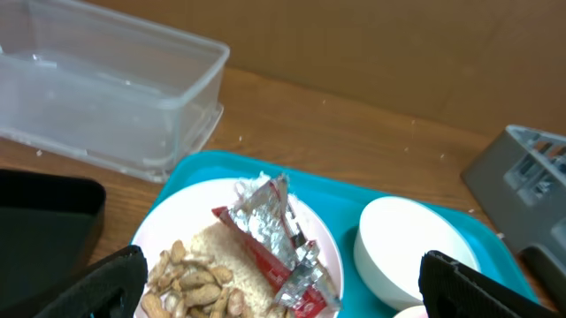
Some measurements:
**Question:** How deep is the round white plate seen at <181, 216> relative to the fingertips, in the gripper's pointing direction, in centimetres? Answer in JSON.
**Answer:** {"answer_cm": 15.9}

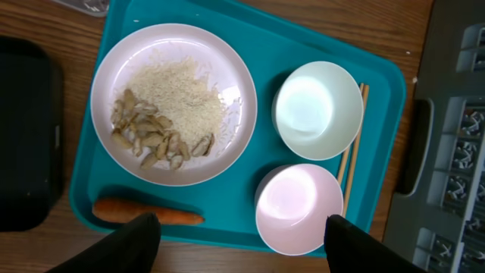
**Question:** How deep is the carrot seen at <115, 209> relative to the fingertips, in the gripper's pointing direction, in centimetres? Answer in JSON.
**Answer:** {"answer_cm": 14.0}

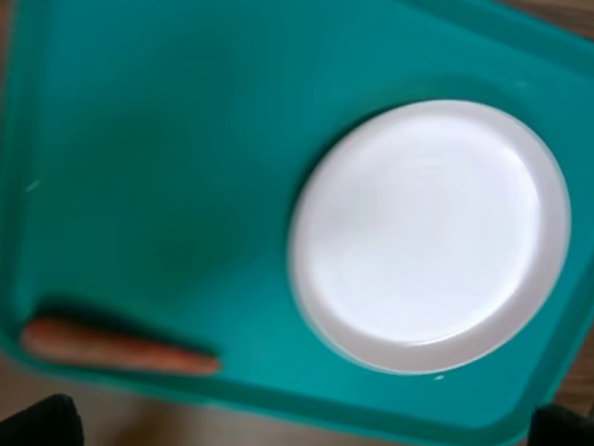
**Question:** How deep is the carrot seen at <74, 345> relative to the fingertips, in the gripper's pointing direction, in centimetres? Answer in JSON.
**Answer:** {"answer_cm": 17.0}

